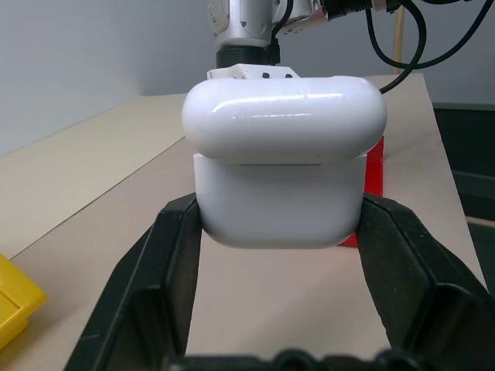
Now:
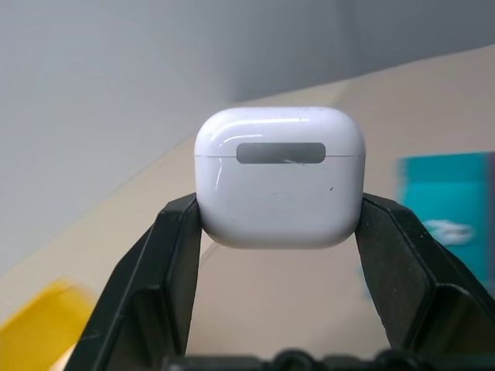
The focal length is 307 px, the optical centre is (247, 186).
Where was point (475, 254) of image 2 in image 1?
hidden
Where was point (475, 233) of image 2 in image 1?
hidden
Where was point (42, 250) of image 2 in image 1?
out of view
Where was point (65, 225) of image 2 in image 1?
out of view
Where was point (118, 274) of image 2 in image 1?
on the gripper
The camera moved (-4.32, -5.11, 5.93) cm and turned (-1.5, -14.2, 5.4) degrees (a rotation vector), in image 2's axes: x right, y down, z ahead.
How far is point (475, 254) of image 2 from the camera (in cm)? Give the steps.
Same point in image 1: hidden, so can't triangulate
Depth ≈ 20.4 cm
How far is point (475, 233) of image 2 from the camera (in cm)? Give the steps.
Same point in image 1: hidden, so can't triangulate
Depth ≈ 21.9 cm
